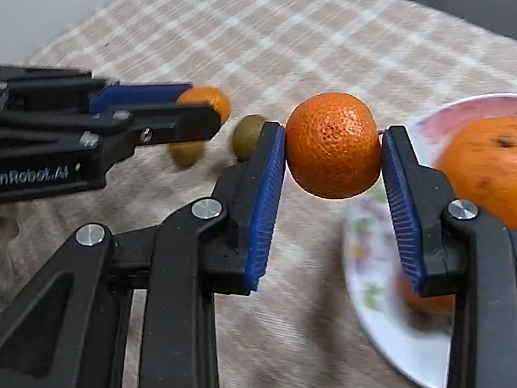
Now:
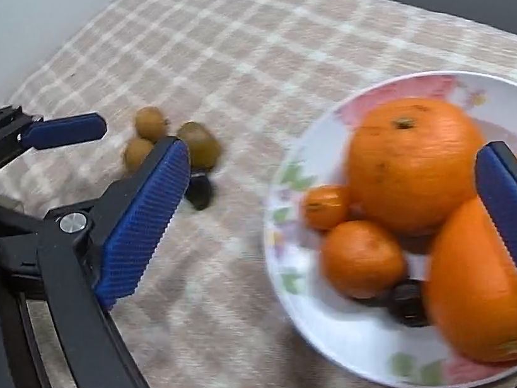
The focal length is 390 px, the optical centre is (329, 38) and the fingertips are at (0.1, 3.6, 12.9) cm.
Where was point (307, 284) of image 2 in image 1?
[387, 301]
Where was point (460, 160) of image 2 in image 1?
out of view
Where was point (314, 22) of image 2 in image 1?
[383, 28]
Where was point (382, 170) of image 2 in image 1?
[484, 187]
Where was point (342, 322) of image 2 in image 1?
[421, 340]
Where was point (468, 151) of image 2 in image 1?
out of view
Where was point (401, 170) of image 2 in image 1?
[507, 188]
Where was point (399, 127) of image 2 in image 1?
[501, 145]
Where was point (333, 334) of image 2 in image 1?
[412, 353]
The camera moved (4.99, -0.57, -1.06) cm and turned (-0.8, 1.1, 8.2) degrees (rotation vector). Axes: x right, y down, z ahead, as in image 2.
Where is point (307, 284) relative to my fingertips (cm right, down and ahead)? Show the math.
In image 1: (387, 301)
Lens distortion: too large to triangulate
Estimated depth ≈ 15.7 cm
Right of the camera ≈ -1.0 cm
Down from the camera ≈ 11.6 cm
From the fingertips = (right, down, depth) - fingertips = (-1.0, 11.6, 15.7) - (0.1, 3.6, 12.9) = (-1.1, 8.0, 2.8) cm
Would closing now pinch that exact spot? no
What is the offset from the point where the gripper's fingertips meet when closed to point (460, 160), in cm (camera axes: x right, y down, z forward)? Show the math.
In image 1: out of view, so can't triangulate
Estimated depth ≈ 15.9 cm
Right of the camera ≈ 5.8 cm
Down from the camera ≈ 5.4 cm
From the fingertips = (right, down, depth) - fingertips = (5.8, 5.4, 15.9) - (0.1, 3.6, 12.9) = (5.7, 1.8, 3.0) cm
Would closing now pinch that exact spot? no
